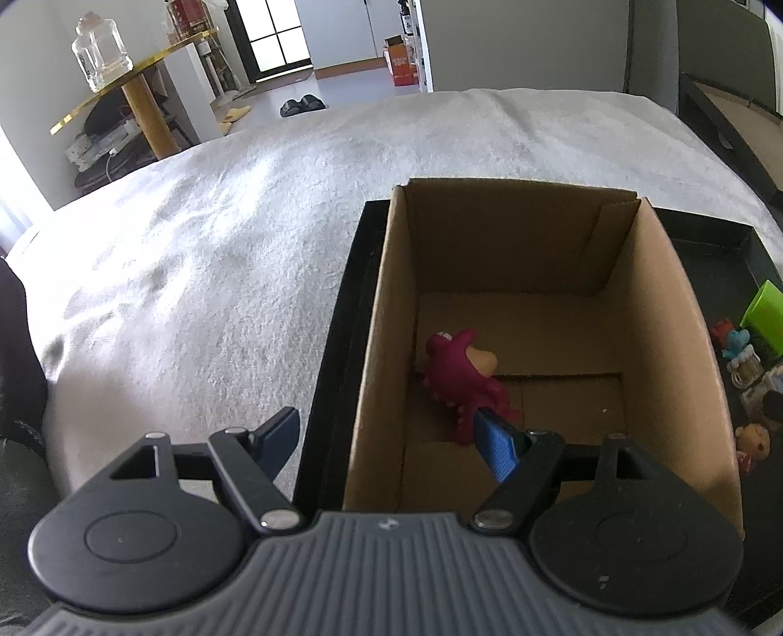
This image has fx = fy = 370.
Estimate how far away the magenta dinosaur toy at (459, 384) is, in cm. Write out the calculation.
Real span ≈ 3.8 cm
Edges: (435, 398), (497, 364)
Span in pixels = √((497 - 435)² + (398 - 364)²) = 71 px
Depth = focal length · real span / span in pixels = 370 · 3.8 / 71 = 19.8 cm
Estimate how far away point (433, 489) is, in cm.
17.8
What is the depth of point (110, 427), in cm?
24.5
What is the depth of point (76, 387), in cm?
28.5
